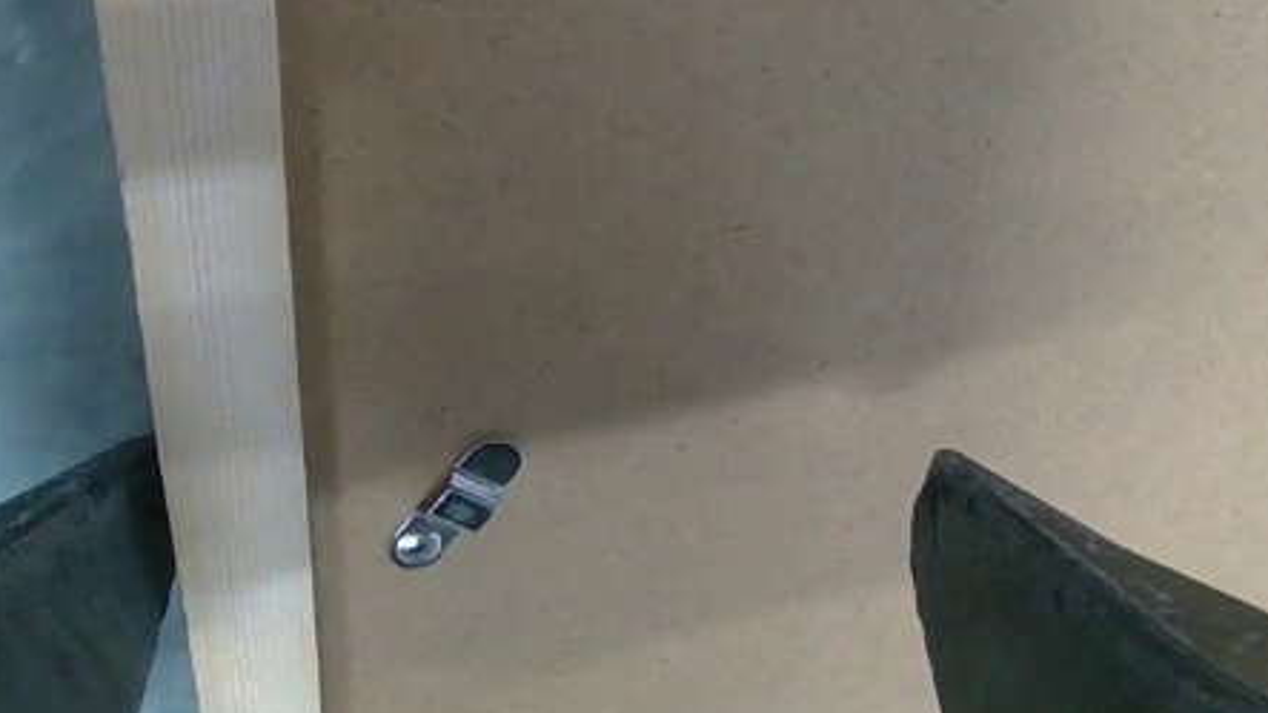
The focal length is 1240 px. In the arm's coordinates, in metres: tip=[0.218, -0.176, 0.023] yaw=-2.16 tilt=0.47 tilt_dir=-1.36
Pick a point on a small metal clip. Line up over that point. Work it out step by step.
Small metal clip: pixel (462, 502)
Spot straight below the gripper: (526, 425)
Offset right in the image: about -0.009 m
Offset up in the image: about -0.011 m
Image right, in the arm's axes = (cos(yaw), sin(yaw)) = (cos(-2.16), sin(-2.16)) = (-0.556, -0.831)
Image up, in the arm's axes = (-sin(yaw), cos(yaw)) = (0.831, -0.556)
Move = offset right * image right + offset up * image up = -0.009 * (-0.556, -0.831) + (-0.011) * (0.831, -0.556) = (-0.004, 0.014) m
Goal = tip + move = (0.218, -0.176) + (-0.004, 0.014) = (0.214, -0.162) m
Length of the move = sqrt((-0.004)^2 + 0.014^2) = 0.015 m
Lined up already (within 0.02 m)? 0.015 < 0.02, so yes
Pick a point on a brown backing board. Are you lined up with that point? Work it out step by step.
Brown backing board: pixel (1069, 55)
Spot straight below the gripper: (526, 425)
Offset right in the image: about 0.070 m
Offset up in the image: about 0.042 m
Image right, in the arm's axes = (cos(yaw), sin(yaw)) = (cos(-2.16), sin(-2.16)) = (-0.556, -0.831)
Image up, in the arm's axes = (-sin(yaw), cos(yaw)) = (0.831, -0.556)
Move = offset right * image right + offset up * image up = 0.070 * (-0.556, -0.831) + 0.042 * (0.831, -0.556) = (-0.004, -0.082) m
Goal = tip + move = (0.218, -0.176) + (-0.004, -0.082) = (0.214, -0.258) m
Length of the move = sqrt((-0.004)^2 + (-0.082)^2) = 0.082 m
Lined up (within 0.02 m)? 0.082 >= 0.02, so no
